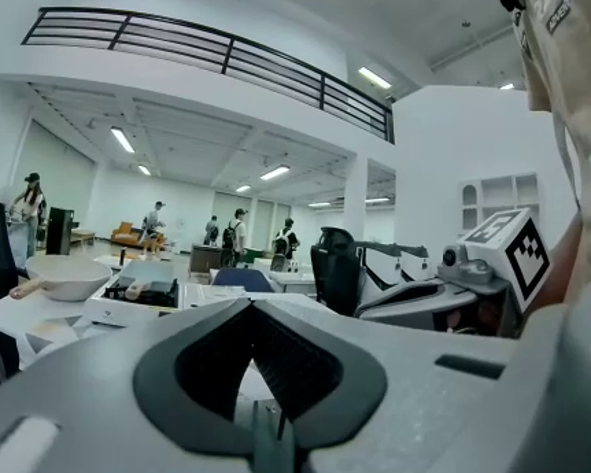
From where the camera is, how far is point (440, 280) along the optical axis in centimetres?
21.5

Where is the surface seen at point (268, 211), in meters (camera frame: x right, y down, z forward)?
(-0.829, -0.750, 6.265)

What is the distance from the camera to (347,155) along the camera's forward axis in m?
3.07

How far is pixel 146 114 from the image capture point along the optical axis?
2.29m

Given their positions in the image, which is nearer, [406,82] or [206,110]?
[206,110]

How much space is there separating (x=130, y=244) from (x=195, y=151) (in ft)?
12.02

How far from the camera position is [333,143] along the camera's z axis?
2.66m

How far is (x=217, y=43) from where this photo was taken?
6.054 feet

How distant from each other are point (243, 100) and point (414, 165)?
2.75 meters

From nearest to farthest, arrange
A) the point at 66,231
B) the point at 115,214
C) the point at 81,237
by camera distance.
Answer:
the point at 66,231
the point at 81,237
the point at 115,214

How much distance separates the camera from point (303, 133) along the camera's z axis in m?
2.42

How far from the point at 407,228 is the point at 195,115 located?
361.3 centimetres

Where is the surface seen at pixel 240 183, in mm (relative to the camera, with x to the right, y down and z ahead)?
(-1469, -1441, 5312)

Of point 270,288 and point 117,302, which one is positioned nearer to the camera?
point 117,302

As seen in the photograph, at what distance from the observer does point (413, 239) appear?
298.3 centimetres

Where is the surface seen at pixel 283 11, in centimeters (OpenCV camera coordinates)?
(-0.8, -383.4, 232.9)

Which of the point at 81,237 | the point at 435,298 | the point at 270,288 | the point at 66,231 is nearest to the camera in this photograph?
the point at 435,298

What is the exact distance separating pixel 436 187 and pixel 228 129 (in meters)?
3.25

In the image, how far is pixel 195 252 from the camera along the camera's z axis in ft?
14.19

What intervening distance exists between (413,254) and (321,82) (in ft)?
9.09

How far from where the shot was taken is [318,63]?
111.55 inches

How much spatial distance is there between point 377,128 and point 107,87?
4.11m

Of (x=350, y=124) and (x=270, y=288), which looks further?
(x=350, y=124)
